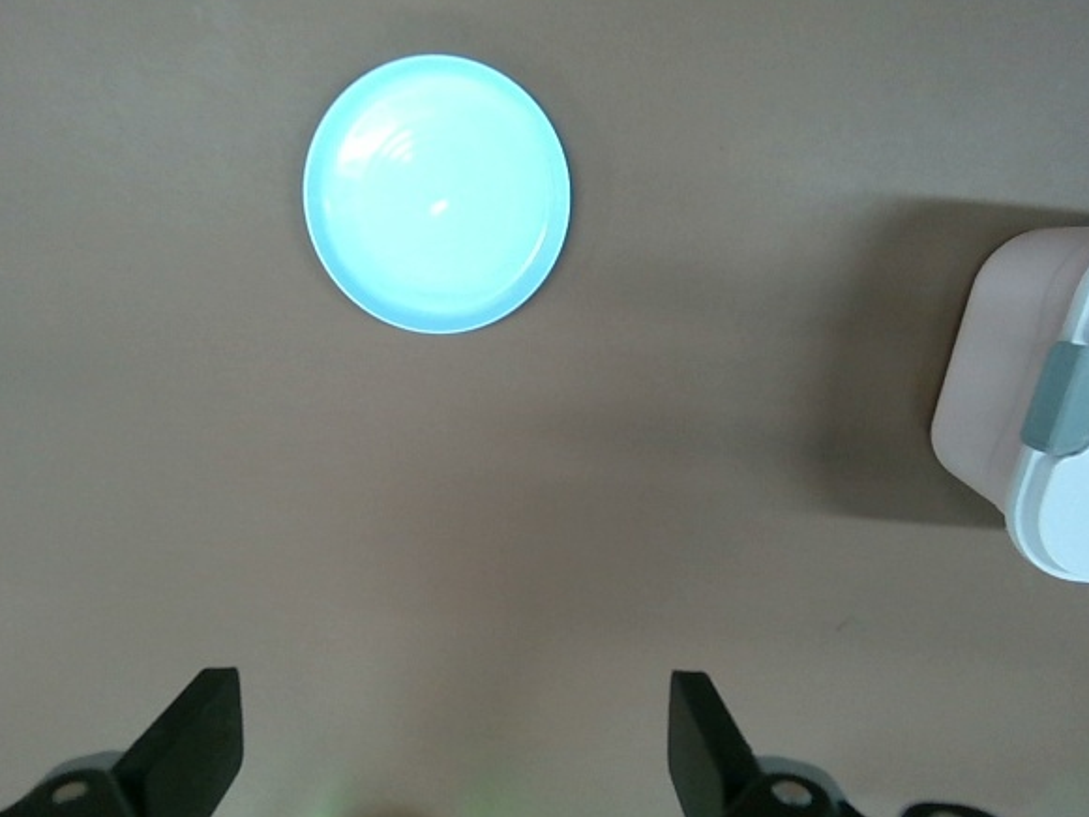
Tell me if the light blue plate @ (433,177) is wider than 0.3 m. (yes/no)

no

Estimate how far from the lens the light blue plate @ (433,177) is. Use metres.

about 0.512 m

